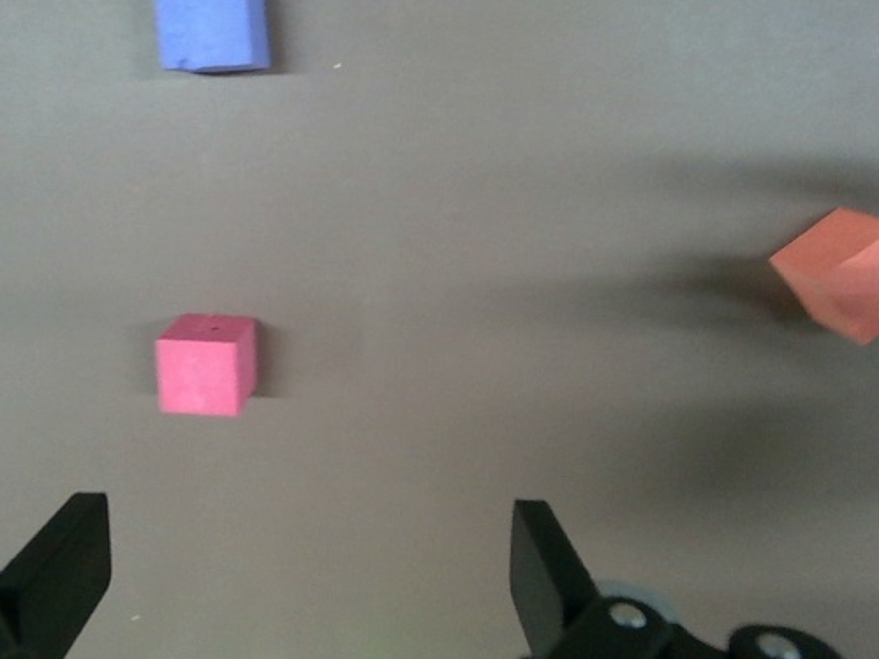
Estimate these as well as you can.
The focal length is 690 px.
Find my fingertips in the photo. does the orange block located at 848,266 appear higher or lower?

higher

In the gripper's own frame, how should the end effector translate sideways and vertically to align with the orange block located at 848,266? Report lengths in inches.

right 13.3 in, up 1.8 in

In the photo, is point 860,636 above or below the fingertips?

below

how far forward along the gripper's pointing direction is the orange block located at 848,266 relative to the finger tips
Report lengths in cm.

29.0 cm

